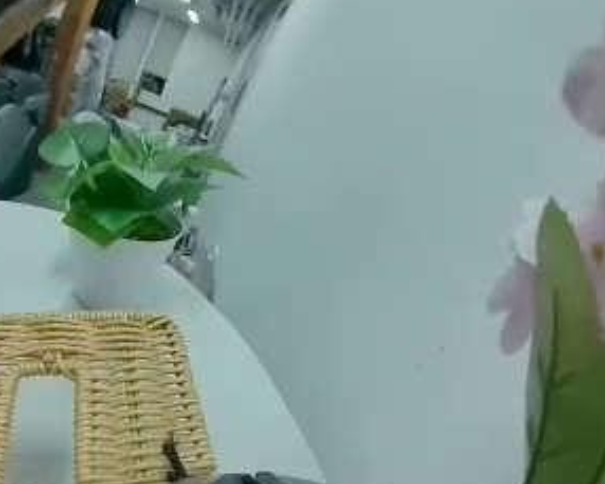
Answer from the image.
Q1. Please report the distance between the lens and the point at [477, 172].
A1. About 304 millimetres.

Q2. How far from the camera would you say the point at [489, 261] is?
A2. About 255 millimetres.

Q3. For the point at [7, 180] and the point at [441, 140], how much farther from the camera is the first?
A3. About 1086 millimetres.

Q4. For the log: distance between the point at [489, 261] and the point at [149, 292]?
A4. About 322 millimetres.

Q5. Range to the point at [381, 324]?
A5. About 332 millimetres.

